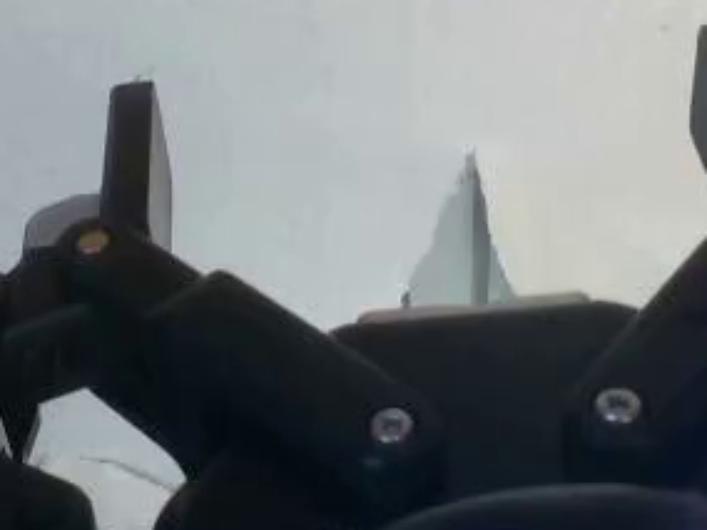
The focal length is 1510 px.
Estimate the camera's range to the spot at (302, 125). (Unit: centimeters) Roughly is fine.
69 cm
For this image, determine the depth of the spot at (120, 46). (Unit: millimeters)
656 mm
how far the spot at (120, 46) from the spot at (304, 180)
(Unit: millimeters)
113 mm
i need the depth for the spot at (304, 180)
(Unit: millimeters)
715 mm
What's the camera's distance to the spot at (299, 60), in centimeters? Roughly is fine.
66 cm
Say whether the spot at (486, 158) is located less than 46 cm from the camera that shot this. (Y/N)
N
